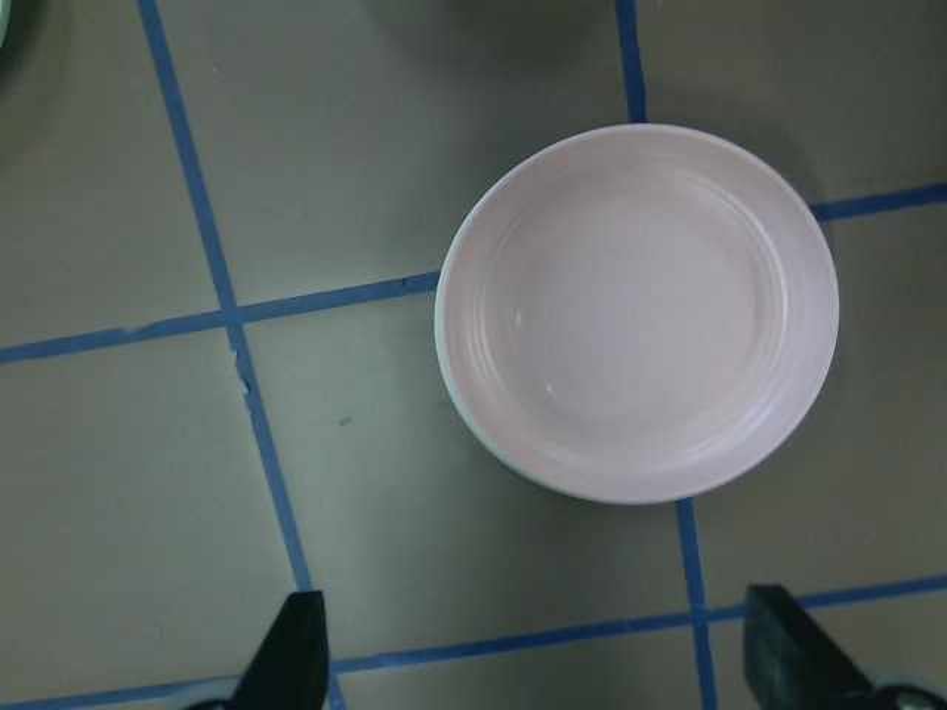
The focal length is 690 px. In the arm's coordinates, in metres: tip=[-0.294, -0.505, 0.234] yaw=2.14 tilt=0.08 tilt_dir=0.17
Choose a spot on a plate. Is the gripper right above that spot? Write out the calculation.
Plate: at (637, 309)
Going straight down, the gripper lands at: (514, 382)
Error right in the picture ≈ 0.069 m
Error up in the picture ≈ 0.040 m
Picture right, in the arm's axes = (cos(yaw), sin(yaw)) = (cos(2.14), sin(2.14)) = (-0.539, 0.842)
Picture up, in the arm's axes = (-sin(yaw), cos(yaw)) = (-0.842, -0.539)
Move = error right × picture right + error up × picture up = 0.069 × (-0.539, 0.842) + 0.040 × (-0.842, -0.539) = (-0.071, 0.037) m
Target = tip + move = (-0.294, -0.505) + (-0.071, 0.037) = (-0.365, -0.468) m
Length of the move = √((-0.071)² + 0.037²) = 0.080 m
Lined up (within 0.02 m)? 0.080 ≥ 0.02, so no
